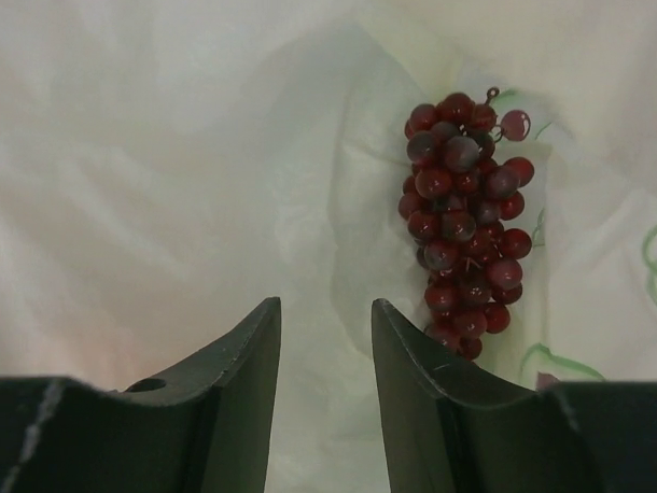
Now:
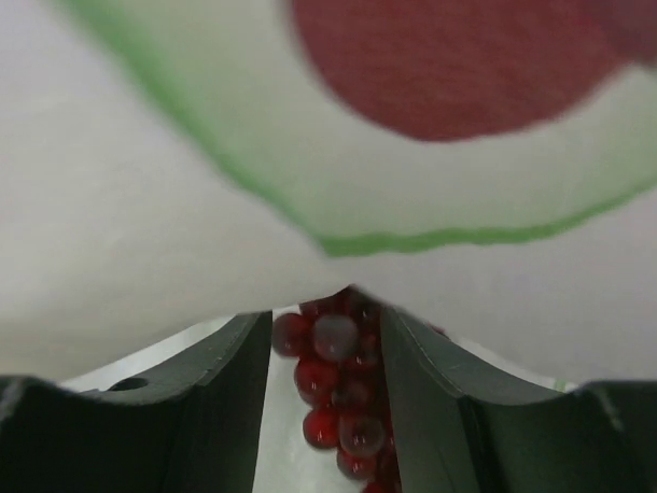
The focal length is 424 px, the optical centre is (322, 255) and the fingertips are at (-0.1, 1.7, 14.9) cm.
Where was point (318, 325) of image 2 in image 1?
[451, 142]
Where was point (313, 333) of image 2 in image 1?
[446, 147]
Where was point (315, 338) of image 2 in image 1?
[446, 151]
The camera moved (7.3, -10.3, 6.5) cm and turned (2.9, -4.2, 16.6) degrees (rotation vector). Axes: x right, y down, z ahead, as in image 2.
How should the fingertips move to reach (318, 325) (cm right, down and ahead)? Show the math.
Match in image 1: (451, 142)
Lens distortion: small
Corrected for the turn = (451, 142) rotated by (-2.9, 4.2, -16.6) degrees = (448, 125)
Parallax in y = 125 - 325 = -200 px
Pixels from centre = 125 - 255 = -130 px
Depth = (focal length * move down - pixels from centre * move ahead) / parallax = (424 * (-10.3) - (-130) * 6.5) / (-200) = (-4367.2 - (-845)) / (-200) = -3522.2 / (-200) = 17.6 cm
Right of the camera = (x - centre x) * depth / focal length = (318 - 322) * 17.6 / 424 = -0.2 cm
Down from the camera = (y - centre y) * depth / focal length = (325 - 255) * 17.6 / 424 = 2.9 cm
Offset = (right, down, depth) - fingertips = (-0.2, 2.9, 17.6) - (-0.1, 1.7, 14.9) = (-0.1, 1.2, 2.7) cm
Would closing now pinch that exact spot? no
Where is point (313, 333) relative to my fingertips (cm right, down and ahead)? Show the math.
Match in image 1: (446, 147)
Lens distortion: small
Corrected for the turn = (446, 147) rotated by (-2.9, 4.2, -16.6) degrees = (445, 132)
Parallax in y = 132 - 333 = -201 px
Pixels from centre = 132 - 255 = -123 px
Depth = (focal length * move down - pixels from centre * move ahead) / parallax = (424 * (-10.3) - (-123) * 6.5) / (-201) = (-4367.2 - (-799.5)) / (-201) = -3567.7 / (-201) = 17.7 cm
Right of the camera = (x - centre x) * depth / focal length = (313 - 322) * 17.7 / 424 = -0.4 cm
Down from the camera = (y - centre y) * depth / focal length = (333 - 255) * 17.7 / 424 = 3.3 cm
Offset = (right, down, depth) - fingertips = (-0.4, 3.3, 17.7) - (-0.1, 1.7, 14.9) = (-0.3, 1.6, 2.8) cm
Would closing now pinch that exact spot? no
